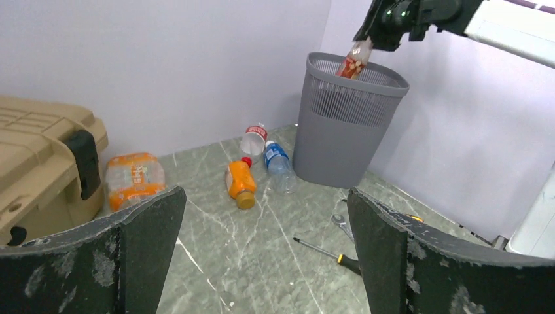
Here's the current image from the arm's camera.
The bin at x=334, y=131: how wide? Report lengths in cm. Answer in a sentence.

Measured across, the bin at x=334, y=131 comes to 21.6 cm.

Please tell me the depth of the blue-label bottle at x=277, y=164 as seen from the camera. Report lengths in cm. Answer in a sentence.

The depth of the blue-label bottle at x=277, y=164 is 75.1 cm.

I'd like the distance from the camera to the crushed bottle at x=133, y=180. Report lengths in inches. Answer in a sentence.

The crushed bottle at x=133, y=180 lies at roughly 22.2 in from the camera.

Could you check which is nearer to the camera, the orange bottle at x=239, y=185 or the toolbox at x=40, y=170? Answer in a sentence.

Depth-wise, of the orange bottle at x=239, y=185 and the toolbox at x=40, y=170, the nearer is the toolbox.

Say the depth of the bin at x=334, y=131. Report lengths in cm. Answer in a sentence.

In this image, the depth of the bin at x=334, y=131 is roughly 67.7 cm.

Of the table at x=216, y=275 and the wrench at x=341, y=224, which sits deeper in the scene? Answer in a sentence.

Between the wrench at x=341, y=224 and the table at x=216, y=275, the one that lies farther from the camera is the wrench.

